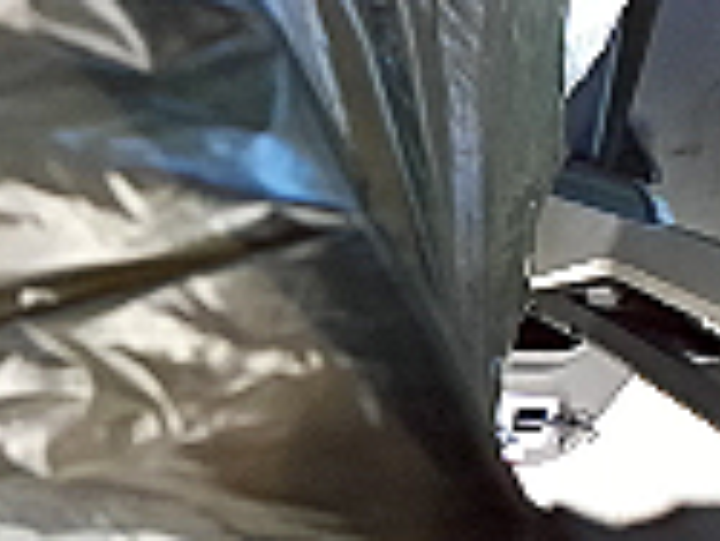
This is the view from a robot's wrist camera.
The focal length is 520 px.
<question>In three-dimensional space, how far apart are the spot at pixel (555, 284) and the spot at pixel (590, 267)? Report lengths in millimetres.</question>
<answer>Straight line: 27 millimetres.</answer>
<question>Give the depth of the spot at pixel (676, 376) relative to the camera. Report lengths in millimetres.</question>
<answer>The spot at pixel (676, 376) sits about 236 millimetres away.</answer>
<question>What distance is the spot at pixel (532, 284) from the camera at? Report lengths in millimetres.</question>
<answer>The depth is 315 millimetres.</answer>
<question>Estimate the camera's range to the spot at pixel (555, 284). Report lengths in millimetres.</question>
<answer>Looks like 302 millimetres.</answer>
